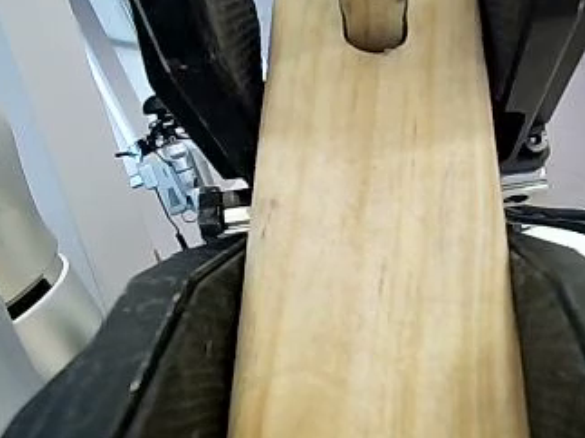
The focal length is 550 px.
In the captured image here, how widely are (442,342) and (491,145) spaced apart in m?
0.03

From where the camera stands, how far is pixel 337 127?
8.6 cm

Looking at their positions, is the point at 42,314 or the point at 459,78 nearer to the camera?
the point at 459,78

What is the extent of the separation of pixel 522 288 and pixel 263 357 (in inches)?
1.44

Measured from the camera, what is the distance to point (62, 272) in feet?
1.19

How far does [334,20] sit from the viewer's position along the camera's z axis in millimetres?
93

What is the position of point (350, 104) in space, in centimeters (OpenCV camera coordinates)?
(0.9, -1.8, 8.7)

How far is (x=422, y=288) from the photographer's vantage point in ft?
0.24

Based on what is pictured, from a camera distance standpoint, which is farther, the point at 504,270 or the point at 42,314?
the point at 42,314

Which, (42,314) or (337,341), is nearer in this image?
(337,341)

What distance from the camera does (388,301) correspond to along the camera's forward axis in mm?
75

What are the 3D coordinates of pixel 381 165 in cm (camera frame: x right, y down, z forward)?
(1.3, -0.8, 8.2)

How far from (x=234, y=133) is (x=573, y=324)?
0.07 meters

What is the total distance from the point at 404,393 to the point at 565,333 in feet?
0.07

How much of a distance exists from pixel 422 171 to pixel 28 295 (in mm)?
319

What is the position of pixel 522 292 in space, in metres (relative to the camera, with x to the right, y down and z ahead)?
(0.031, 0.010, 0.071)

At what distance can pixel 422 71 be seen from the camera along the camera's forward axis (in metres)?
0.09

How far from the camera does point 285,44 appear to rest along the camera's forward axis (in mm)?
93

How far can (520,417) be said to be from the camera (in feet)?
0.22

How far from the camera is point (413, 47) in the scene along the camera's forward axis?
8.8 centimetres

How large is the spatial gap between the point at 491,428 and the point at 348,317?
23 millimetres
